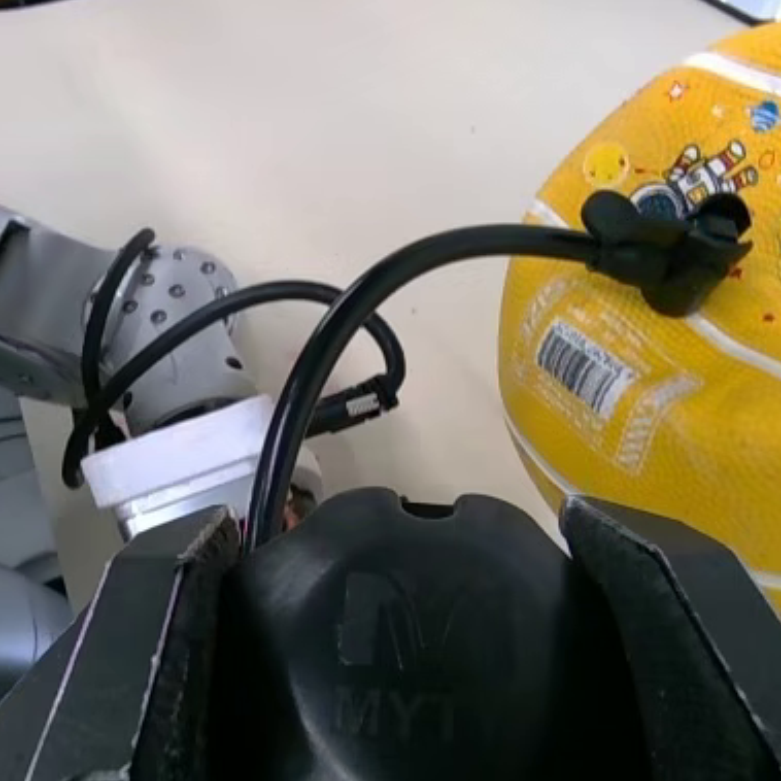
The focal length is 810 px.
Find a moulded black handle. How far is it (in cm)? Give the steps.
Position in the image: (417, 709)
Opposite edges: (229, 715), (637, 715)
Span in the image = 637 - 229 = 408 px
Actual span ~ 3.9 cm
Distance from the camera = focal length * actual span / span in the image = 810 * 3.9 / 408 = 7.7 cm
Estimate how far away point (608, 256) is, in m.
0.20
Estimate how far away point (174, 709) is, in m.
0.07
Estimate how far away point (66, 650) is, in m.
0.07
